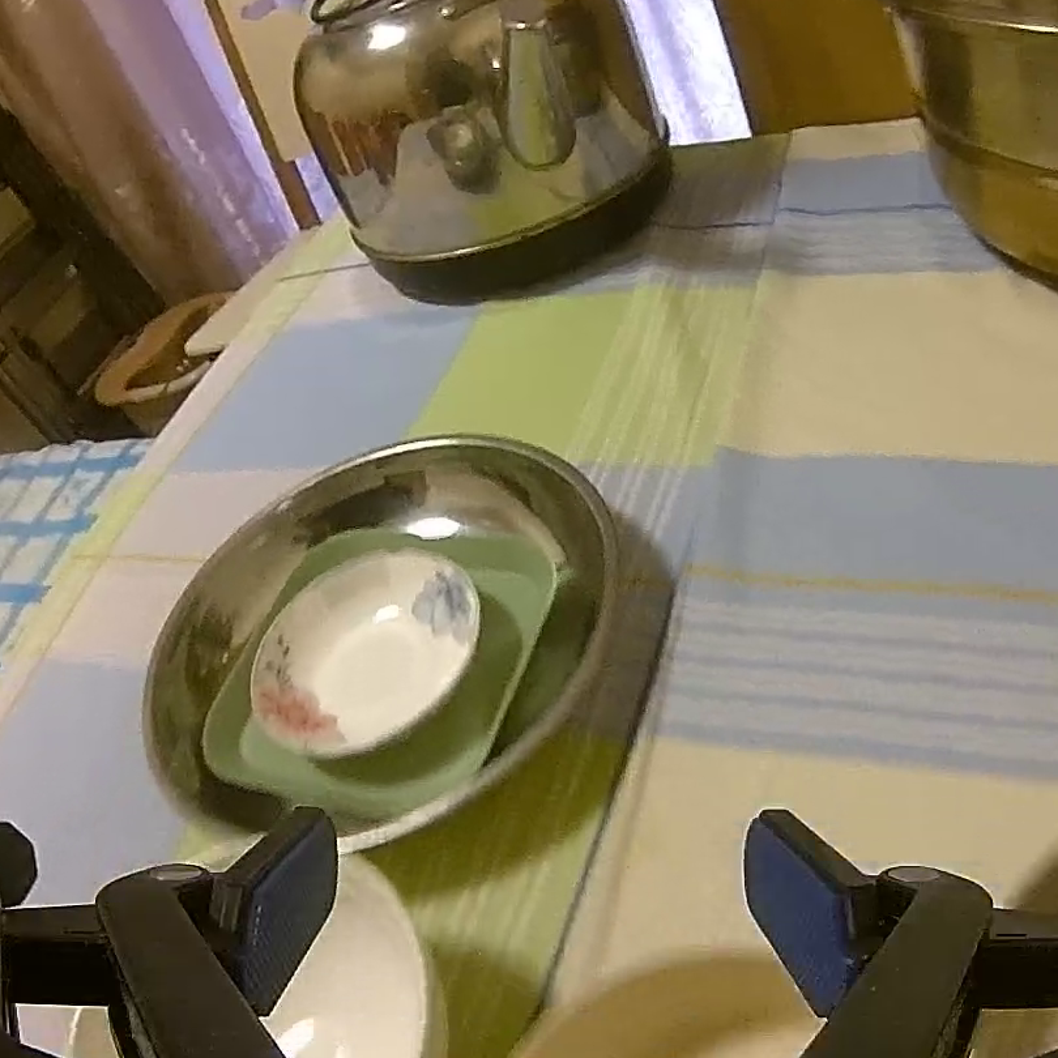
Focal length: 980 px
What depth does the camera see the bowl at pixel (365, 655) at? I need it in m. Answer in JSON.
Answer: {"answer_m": 0.414}
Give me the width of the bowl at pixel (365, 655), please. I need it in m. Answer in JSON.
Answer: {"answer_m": 0.105}
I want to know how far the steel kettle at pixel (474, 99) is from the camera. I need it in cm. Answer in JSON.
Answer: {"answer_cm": 50.4}
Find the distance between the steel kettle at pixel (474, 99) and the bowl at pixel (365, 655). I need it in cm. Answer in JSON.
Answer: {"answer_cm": 32.2}
